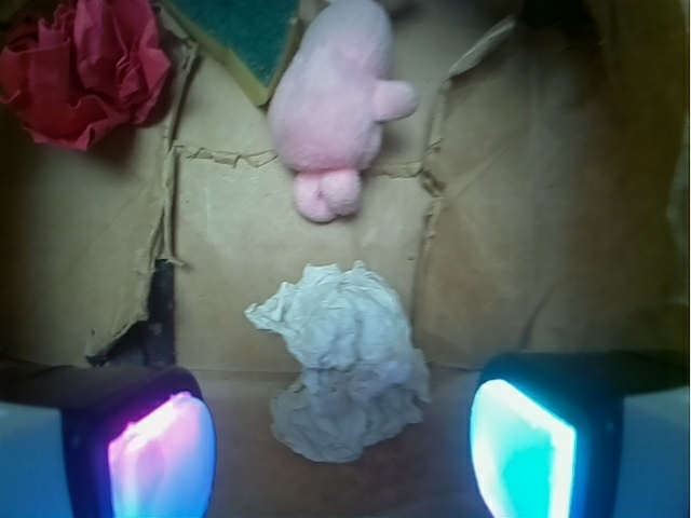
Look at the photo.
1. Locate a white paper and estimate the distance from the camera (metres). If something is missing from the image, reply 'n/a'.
(346,362), 0.11 m
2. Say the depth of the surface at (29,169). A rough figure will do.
0.14 m.
